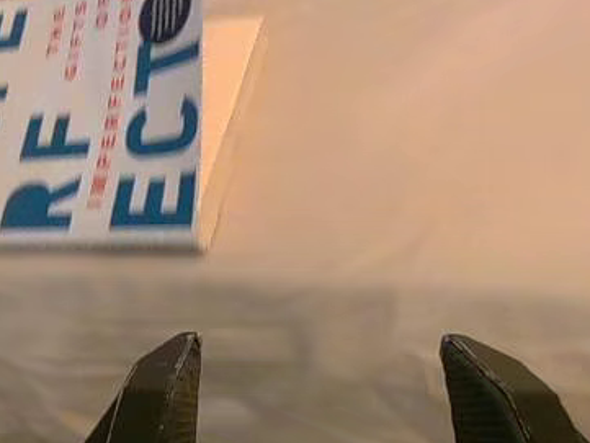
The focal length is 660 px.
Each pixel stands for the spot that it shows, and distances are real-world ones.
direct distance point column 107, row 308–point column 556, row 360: 0.18 m.
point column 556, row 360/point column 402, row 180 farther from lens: Point column 402, row 180.
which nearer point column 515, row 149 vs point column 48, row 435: Point column 515, row 149.
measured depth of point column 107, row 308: 0.29 m.
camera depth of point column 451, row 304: 0.24 m.
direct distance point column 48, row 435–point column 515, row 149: 0.27 m.
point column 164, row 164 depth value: 0.29 m.
